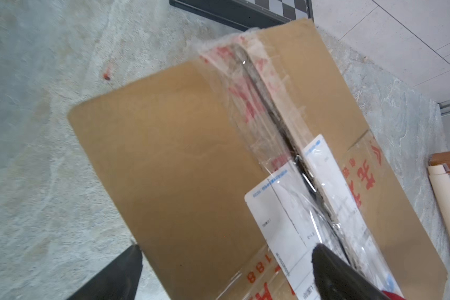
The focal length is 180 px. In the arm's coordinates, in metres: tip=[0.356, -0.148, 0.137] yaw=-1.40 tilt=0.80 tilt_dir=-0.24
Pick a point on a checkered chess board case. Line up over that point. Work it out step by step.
Checkered chess board case: at (244, 5)
Spot straight below the gripper: (222, 253)
Offset right in the image ≈ 0.069 m
Offset up in the image ≈ 0.293 m
Image right, in the arm's axes = (cos(yaw), sin(yaw)) = (cos(-1.40), sin(-1.40)) = (0.170, -0.985)
Image up, in the arm's axes = (-sin(yaw), cos(yaw)) = (0.985, 0.170)
Move = offset right * image right + offset up * image up = 0.069 * (0.170, -0.985) + 0.293 * (0.985, 0.170) = (0.300, -0.018) m
Goal = tip + move = (0.356, -0.148) + (0.300, -0.018) = (0.656, -0.166) m
Length of the move = sqrt(0.300^2 + (-0.018)^2) = 0.301 m
Lined up to begin with (within 0.02 m)? 0.301 >= 0.02, so no
